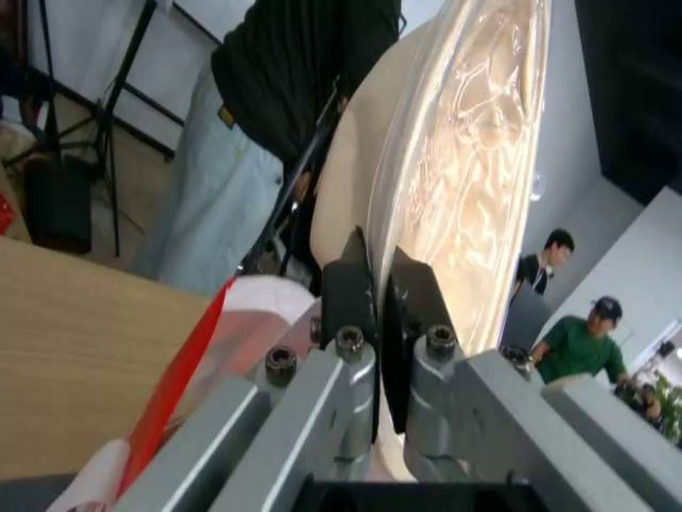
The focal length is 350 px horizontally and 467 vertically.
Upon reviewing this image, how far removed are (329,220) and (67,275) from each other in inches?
18.88

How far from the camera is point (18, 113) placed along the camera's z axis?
1642 millimetres

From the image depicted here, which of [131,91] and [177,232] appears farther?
[131,91]

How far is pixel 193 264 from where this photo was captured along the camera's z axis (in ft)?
3.331

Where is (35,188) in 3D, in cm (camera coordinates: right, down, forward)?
(-129.5, -22.2, 146.5)

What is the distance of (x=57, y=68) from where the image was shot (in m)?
2.080

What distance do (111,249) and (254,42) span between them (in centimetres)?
130.2

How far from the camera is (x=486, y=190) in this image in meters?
0.199

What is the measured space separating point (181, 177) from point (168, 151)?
68.01 inches

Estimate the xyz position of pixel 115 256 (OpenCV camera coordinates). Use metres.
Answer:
(-1.107, -0.005, 1.702)

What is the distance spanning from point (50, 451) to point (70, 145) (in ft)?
6.265

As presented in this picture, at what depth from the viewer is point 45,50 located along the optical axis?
195.7 centimetres

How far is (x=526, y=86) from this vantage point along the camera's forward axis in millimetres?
187

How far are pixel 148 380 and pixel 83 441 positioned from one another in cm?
10.3

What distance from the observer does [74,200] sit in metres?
1.574

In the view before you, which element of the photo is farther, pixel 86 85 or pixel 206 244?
pixel 86 85

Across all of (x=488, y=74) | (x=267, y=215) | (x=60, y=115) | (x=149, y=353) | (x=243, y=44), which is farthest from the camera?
(x=60, y=115)

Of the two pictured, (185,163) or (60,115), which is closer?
(185,163)

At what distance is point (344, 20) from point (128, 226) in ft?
5.138

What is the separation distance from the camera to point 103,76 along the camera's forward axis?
2.188 metres

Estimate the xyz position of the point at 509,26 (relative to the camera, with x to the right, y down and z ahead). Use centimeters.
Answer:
(8.6, -8.8, 17.5)

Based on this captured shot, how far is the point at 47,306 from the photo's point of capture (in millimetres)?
429

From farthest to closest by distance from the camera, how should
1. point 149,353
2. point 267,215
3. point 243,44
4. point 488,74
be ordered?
point 267,215
point 243,44
point 149,353
point 488,74
